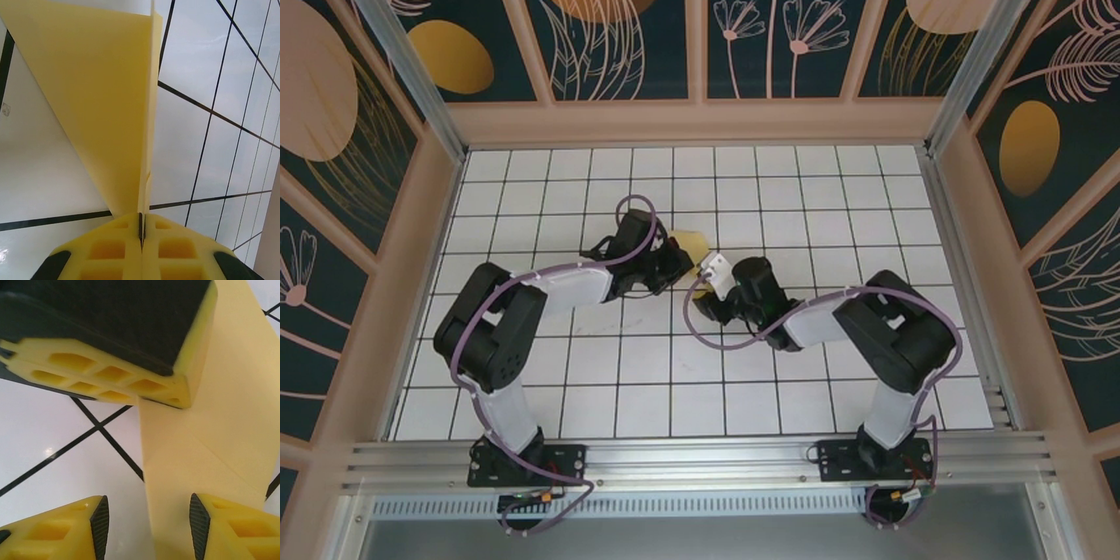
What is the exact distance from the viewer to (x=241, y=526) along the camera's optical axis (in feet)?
0.23

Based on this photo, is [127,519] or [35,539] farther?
[127,519]

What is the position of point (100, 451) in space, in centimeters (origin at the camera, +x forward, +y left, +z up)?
(14.4, 2.4, -1.9)

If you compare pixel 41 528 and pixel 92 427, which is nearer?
pixel 41 528

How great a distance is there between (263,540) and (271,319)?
228 mm

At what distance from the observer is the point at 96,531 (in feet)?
0.25

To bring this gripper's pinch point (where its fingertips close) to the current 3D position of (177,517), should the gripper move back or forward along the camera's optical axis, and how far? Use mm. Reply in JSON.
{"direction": "forward", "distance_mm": 31}

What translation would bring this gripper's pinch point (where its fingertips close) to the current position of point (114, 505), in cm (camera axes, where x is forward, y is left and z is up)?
(3.5, 1.8, -1.2)

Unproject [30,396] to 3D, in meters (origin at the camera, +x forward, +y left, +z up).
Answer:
(0.165, 0.078, 0.017)

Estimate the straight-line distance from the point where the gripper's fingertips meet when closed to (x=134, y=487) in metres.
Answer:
0.04

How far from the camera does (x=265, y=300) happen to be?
0.24m

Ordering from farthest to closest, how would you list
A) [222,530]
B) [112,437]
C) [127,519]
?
[112,437] > [127,519] > [222,530]

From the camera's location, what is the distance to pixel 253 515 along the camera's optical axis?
0.07 meters

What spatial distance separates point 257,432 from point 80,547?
0.13 meters

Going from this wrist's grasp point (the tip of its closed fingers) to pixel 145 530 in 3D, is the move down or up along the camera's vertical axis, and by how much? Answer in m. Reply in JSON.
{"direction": "down", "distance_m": 0.024}

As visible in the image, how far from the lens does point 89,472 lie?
13.7cm

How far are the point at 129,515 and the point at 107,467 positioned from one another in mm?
30

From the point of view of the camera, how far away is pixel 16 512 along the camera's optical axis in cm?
12.4

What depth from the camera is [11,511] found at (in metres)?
0.12

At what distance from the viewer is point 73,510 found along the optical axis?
77mm

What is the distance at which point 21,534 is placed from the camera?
2.50 inches

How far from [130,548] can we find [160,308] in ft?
0.37

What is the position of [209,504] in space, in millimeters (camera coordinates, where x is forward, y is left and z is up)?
(78, -24, -29)

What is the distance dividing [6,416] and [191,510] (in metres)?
0.13

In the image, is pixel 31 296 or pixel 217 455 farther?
pixel 217 455

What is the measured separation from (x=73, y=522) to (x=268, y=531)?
56 millimetres

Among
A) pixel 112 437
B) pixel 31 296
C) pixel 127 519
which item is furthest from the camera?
pixel 112 437
